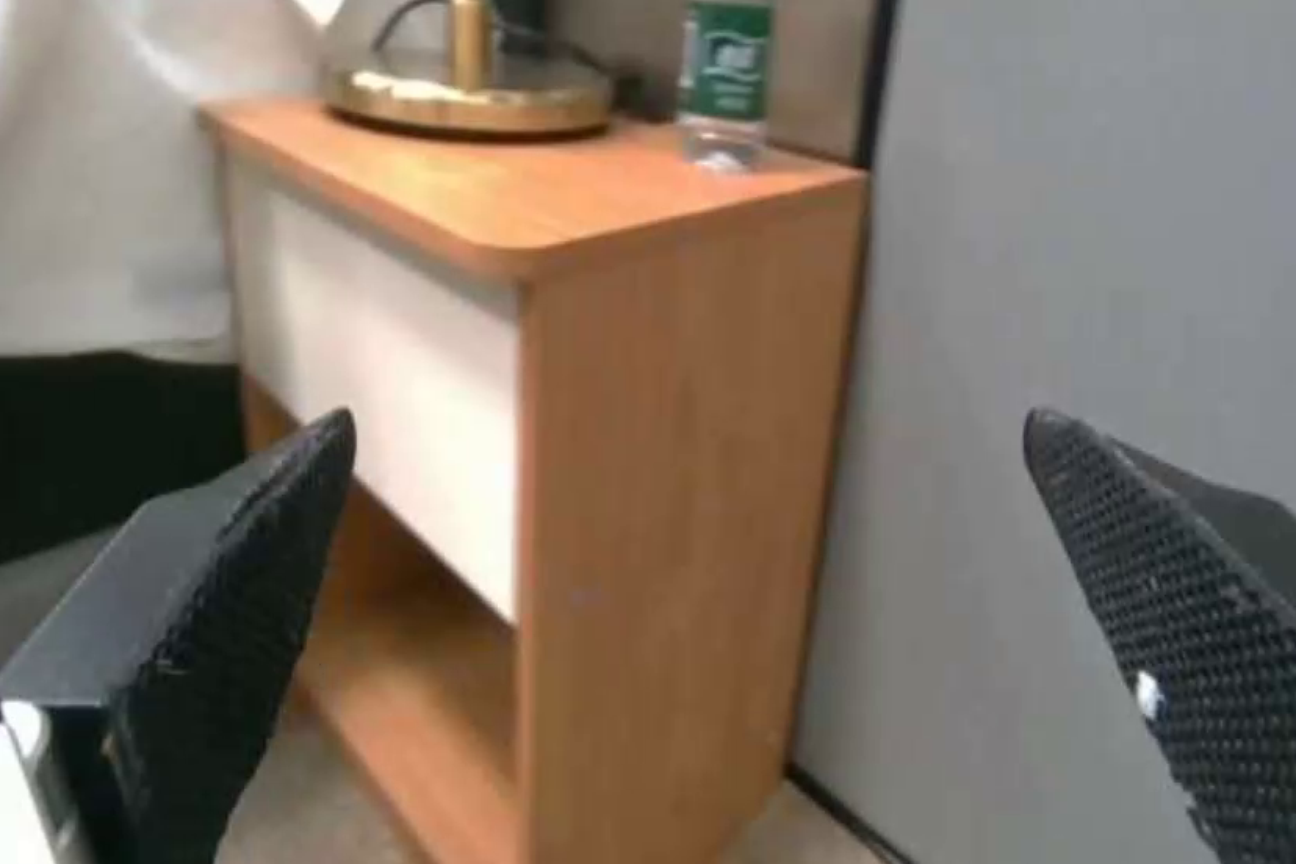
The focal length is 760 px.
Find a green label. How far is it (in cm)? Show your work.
Position in the image: (728, 36)
Edges: (684, 57), (768, 64)
Span in pixels = sqrt((768 - 684)^2 + (64 - 57)^2) = 84 px
Physical span: about 5.6 cm
Distance from the camera = focal length * physical span / span in pixels = 760 * 5.6 / 84 = 50.7 cm
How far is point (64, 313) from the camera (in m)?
0.55
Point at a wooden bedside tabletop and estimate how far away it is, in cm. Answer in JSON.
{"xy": [558, 191], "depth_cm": 43.2}
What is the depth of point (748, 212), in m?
0.46
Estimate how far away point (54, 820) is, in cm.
6.3
